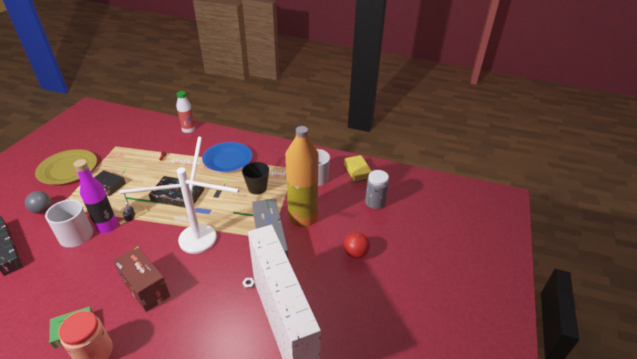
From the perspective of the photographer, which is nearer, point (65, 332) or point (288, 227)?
point (65, 332)

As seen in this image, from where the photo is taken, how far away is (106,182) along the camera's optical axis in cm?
136.4

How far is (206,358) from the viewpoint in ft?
3.146

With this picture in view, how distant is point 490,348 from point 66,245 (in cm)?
112.1

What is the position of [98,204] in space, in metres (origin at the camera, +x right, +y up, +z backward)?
(-0.595, -0.066, -1.173)

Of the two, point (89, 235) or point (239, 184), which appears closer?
point (89, 235)

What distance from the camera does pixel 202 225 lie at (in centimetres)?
124.7

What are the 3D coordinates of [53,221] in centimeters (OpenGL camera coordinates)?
(-72.8, -11.6, -119.3)

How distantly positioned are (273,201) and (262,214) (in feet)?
0.199

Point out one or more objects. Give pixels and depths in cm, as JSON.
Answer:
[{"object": "cup", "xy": [254, 173], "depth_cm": 139.4}, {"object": "jar", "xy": [85, 337], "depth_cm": 87.6}, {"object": "bottle", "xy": [95, 199], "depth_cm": 116.1}]

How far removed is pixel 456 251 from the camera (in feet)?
3.955

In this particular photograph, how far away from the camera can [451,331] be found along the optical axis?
1017mm

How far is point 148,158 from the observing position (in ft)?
4.943

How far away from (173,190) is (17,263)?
0.437 meters

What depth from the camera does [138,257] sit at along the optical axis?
1.071 meters

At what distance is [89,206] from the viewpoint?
117.1 cm

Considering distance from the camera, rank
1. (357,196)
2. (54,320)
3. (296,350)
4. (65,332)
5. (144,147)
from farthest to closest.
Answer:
(144,147) > (357,196) > (54,320) > (65,332) > (296,350)

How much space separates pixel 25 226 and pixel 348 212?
940 mm
